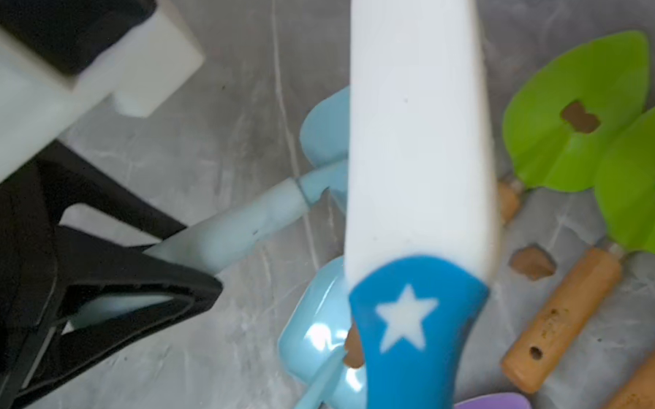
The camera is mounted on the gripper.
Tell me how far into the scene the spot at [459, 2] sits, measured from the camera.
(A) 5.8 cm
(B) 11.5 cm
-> B
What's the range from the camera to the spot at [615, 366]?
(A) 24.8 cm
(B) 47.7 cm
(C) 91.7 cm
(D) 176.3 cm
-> A
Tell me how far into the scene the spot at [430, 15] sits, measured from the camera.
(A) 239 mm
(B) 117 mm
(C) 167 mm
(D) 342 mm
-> B
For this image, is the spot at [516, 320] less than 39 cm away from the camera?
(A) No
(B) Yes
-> B
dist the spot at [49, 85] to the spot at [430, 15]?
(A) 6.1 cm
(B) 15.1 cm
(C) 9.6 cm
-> C
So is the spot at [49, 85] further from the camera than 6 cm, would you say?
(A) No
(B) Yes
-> B
